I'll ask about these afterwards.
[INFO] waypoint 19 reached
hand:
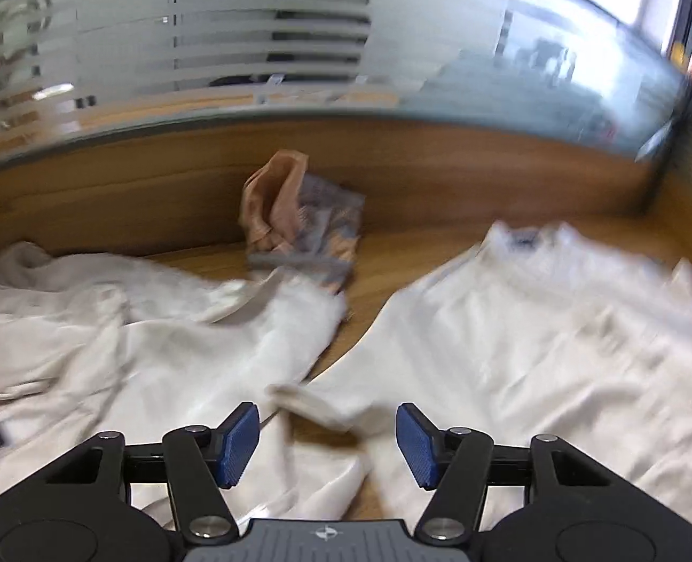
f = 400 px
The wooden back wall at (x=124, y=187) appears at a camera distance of 326 mm.
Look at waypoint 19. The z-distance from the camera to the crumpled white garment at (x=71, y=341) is 256 mm.
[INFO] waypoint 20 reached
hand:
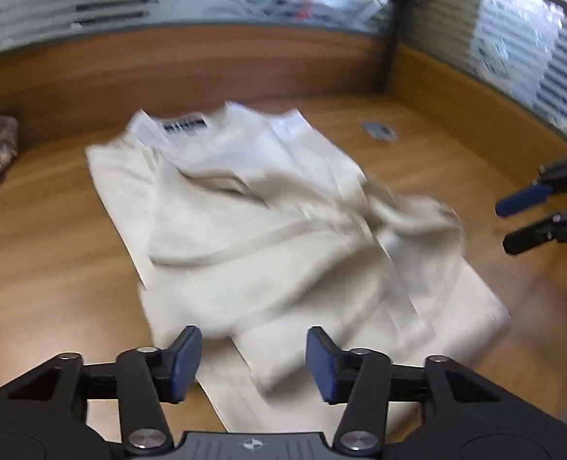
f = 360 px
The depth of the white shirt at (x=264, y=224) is 303 mm.
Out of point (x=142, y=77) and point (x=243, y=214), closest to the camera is point (x=243, y=214).
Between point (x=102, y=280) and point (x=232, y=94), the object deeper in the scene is point (x=232, y=94).
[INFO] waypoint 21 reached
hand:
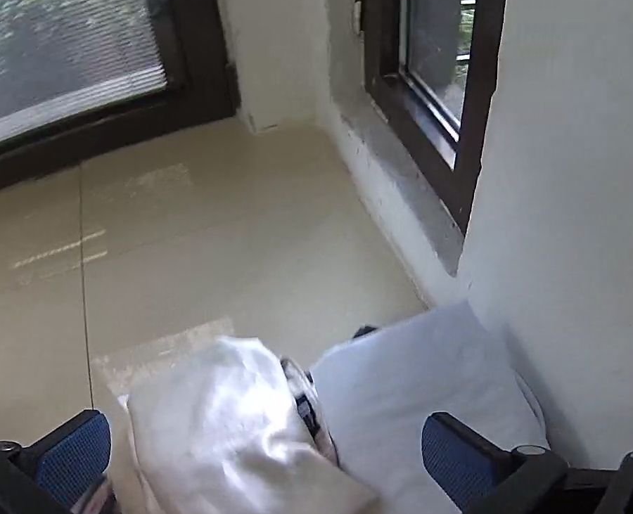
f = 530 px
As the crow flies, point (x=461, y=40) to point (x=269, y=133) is 488 mm.
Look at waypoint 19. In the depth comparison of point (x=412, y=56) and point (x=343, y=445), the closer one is point (x=343, y=445).
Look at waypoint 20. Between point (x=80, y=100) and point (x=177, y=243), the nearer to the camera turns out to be point (x=177, y=243).
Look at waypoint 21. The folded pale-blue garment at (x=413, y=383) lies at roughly 472 mm from the camera.
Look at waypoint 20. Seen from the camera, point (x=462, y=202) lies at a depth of 414 mm.
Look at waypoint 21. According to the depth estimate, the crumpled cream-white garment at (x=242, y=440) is 490 mm from the camera.
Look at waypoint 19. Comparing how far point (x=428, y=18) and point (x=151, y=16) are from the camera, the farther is point (x=428, y=18).
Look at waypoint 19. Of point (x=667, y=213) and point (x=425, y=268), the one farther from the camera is point (x=667, y=213).
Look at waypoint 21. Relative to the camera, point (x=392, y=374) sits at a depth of 483 mm.
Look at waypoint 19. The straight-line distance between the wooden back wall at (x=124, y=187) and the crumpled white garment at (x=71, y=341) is 152 mm.
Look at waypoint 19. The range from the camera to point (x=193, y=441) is 86 mm.
